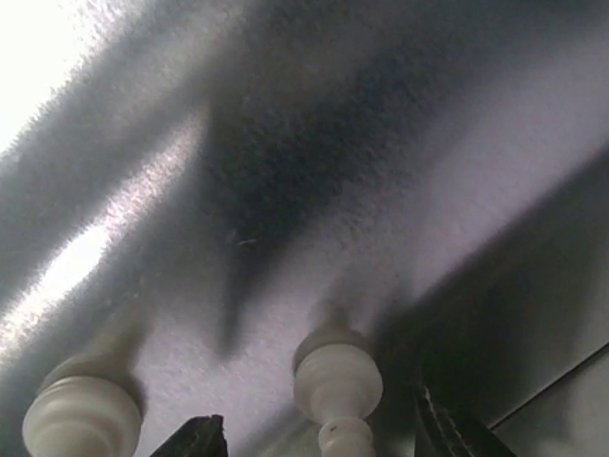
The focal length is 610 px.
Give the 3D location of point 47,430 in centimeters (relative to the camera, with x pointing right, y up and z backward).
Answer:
(-4.3, -3.4, -10.2)

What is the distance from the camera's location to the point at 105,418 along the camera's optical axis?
0.105 metres

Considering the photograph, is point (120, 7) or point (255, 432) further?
point (255, 432)

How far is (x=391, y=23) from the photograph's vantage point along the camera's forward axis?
0.089m

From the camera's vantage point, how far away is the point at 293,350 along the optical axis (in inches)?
4.36

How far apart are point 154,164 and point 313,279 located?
33 mm

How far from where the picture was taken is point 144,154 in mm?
95

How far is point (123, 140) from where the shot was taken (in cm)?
9.4

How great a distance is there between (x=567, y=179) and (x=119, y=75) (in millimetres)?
74

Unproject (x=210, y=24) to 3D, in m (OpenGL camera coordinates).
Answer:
(-0.014, 0.029, -0.088)

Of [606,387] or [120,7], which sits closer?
[120,7]

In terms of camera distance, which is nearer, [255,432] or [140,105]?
[140,105]

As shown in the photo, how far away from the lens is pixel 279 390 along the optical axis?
11.4 centimetres

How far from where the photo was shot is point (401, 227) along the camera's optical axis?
10.3 centimetres

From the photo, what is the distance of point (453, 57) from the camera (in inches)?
3.61

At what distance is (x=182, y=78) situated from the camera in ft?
0.299

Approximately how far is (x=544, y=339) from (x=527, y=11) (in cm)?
5.9

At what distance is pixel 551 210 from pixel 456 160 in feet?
0.065

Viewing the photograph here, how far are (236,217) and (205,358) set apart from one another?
0.028 meters

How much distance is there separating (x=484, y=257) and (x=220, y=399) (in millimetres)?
55

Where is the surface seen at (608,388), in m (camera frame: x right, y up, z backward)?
(0.060, -0.031, -0.116)
